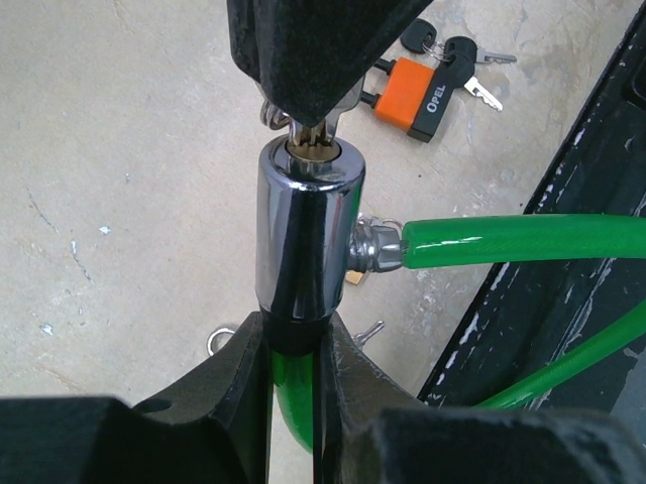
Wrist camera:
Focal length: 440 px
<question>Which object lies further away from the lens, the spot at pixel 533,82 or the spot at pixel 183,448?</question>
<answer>spot at pixel 533,82</answer>
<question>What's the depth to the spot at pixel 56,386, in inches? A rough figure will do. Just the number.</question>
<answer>10</answer>
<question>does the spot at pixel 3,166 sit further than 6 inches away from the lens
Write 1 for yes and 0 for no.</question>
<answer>1</answer>
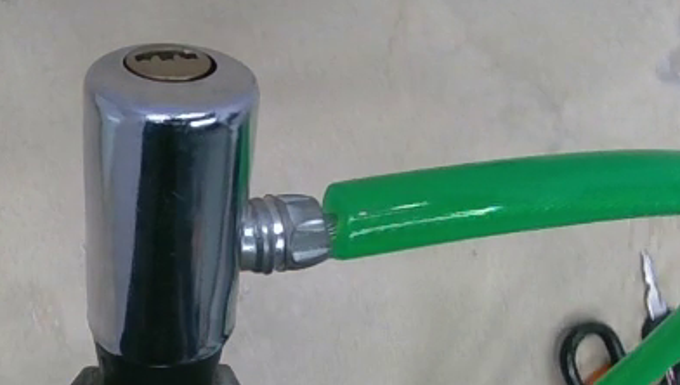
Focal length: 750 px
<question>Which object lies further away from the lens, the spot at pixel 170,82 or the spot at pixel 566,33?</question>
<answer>spot at pixel 566,33</answer>
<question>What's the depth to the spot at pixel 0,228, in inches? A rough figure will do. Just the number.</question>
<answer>9</answer>
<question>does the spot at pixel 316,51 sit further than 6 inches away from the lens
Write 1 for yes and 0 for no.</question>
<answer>1</answer>
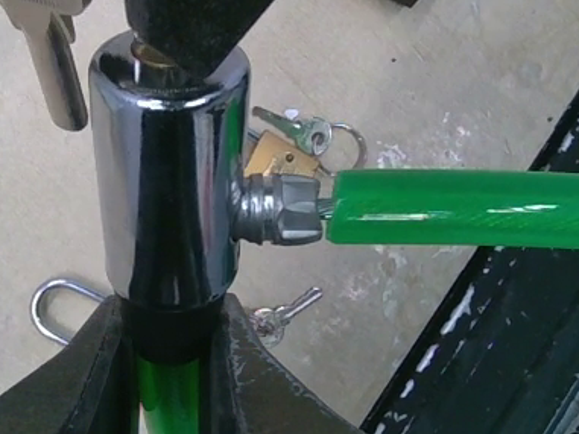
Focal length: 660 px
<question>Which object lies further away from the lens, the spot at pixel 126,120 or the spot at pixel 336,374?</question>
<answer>spot at pixel 336,374</answer>
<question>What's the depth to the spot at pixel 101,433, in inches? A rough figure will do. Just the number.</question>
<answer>3</answer>
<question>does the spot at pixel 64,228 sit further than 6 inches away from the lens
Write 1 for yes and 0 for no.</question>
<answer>1</answer>
